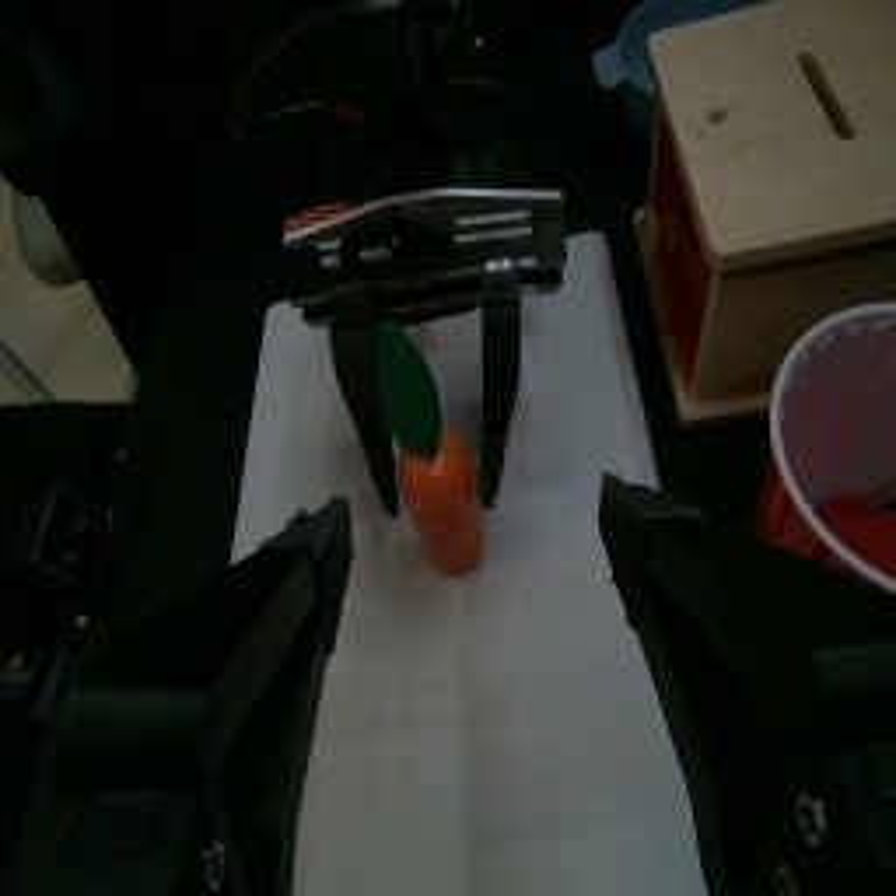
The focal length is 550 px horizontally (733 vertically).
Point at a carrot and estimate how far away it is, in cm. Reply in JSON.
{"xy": [439, 491], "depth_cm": 27.1}
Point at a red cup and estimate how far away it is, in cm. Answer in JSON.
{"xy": [831, 414], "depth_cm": 25.2}
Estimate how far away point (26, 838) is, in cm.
30.8
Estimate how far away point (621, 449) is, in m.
0.342
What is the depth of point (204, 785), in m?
0.071
